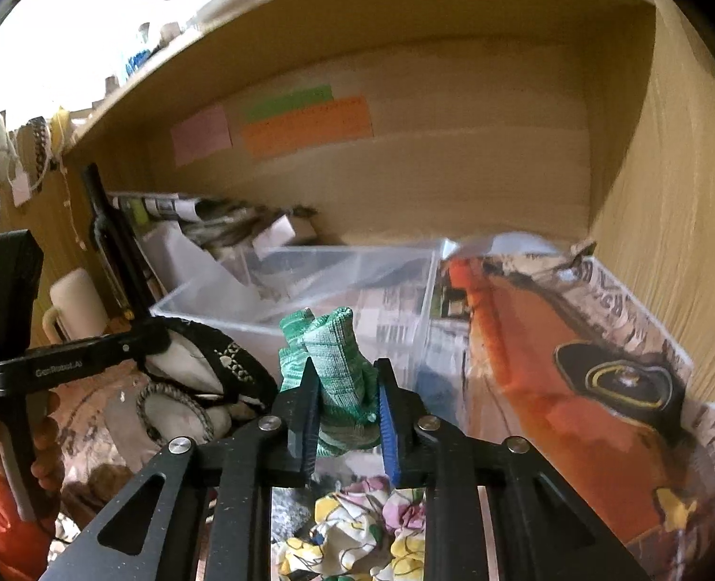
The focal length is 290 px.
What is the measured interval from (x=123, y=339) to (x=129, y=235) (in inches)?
10.18

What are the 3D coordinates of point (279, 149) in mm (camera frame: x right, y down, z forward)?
(-120, -222, 411)

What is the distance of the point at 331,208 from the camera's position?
1.451ft

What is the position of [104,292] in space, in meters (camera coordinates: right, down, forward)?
(-0.436, 0.000, 0.366)

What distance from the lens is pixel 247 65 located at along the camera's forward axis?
0.267 meters

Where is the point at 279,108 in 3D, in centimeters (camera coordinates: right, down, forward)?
(-11.5, -28.0, 37.5)

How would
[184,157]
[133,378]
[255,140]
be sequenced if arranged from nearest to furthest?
[133,378], [255,140], [184,157]

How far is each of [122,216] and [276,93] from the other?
0.295 metres

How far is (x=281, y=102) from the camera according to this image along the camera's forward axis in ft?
1.212

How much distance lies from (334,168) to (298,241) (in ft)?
0.400

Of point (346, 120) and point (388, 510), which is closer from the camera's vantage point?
point (388, 510)

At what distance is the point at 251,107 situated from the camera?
1.249 ft

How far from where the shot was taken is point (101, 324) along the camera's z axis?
1.081ft

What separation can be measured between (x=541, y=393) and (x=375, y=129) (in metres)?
0.372

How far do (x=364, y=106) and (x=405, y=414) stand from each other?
0.399 meters

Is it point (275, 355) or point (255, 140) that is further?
point (255, 140)

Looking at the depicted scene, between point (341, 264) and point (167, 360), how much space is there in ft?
0.762

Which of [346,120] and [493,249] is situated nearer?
[346,120]

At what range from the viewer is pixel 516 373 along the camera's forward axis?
0.221 metres

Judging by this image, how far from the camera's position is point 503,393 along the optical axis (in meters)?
0.205

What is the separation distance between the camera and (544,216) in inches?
13.91

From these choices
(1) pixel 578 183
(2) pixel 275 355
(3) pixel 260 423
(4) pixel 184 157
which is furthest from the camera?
(4) pixel 184 157

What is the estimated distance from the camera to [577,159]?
0.294 metres
